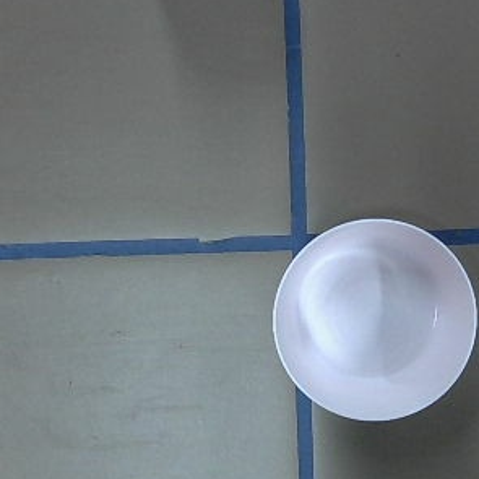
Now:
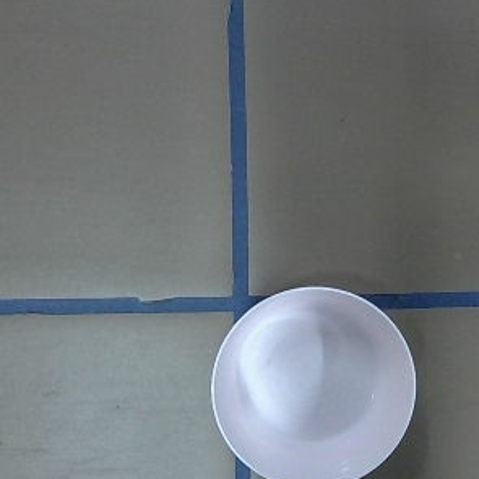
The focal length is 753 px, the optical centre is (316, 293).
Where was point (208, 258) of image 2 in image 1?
[267, 197]
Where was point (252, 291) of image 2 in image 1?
[310, 229]
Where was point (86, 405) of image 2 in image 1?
[151, 344]
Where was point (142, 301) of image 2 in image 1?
[203, 241]
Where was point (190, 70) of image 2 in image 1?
[246, 9]
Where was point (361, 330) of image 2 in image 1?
[420, 265]
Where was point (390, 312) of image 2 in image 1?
[450, 246]
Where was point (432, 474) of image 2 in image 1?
out of view
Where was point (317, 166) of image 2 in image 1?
[373, 102]
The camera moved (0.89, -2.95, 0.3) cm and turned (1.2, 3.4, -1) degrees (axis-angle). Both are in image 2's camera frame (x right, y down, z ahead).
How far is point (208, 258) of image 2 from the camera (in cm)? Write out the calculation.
Same point in image 1: (267, 197)
Lens distortion: small
Corrected for the turn = (267, 197) rotated by (-1.2, -3.4, 1) degrees = (224, 211)
Disparity in y = 211 − 258 = -47 px
Pixels from centre = 211 − 293 = -82 px
Depth = (focal length × move down − pixels from centre × move ahead) / disparity = (753 × (-2.95) − (-82) × 0.3) / (-47) = (-2221.35 − (-24.6)) / (-47) = -2196.75 / (-47) = 46.7 cm
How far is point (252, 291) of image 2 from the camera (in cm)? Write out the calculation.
Same point in image 1: (310, 229)
Lens distortion: small
Corrected for the turn = (310, 229) rotated by (-1.2, -3.4, 1) degrees = (266, 244)
Disparity in y = 244 − 291 = -47 px
Pixels from centre = 244 − 293 = -49 px
Depth = (focal length × move down − pixels from centre × move ahead) / disparity = (753 × (-2.95) − (-49) × 0.3) / (-47) = (-2221.35 − (-14.7)) / (-47) = -2206.65 / (-47) = 47.0 cm
